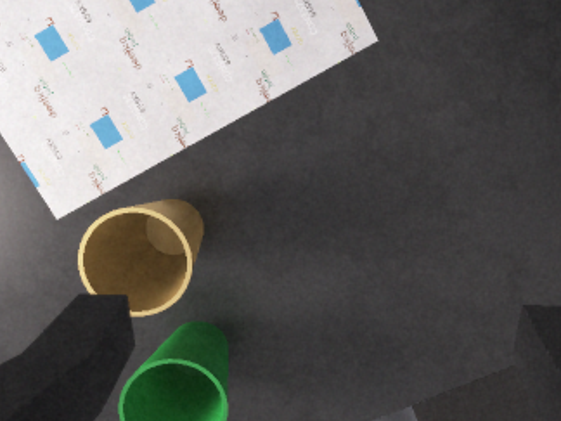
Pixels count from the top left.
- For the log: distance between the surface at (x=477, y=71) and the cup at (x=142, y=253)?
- Somewhere around 30.4 cm.
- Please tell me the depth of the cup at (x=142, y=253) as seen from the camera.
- Approximately 43.1 cm.
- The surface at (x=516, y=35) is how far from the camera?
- About 42.3 cm.
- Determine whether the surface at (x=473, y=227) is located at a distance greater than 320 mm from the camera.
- Yes
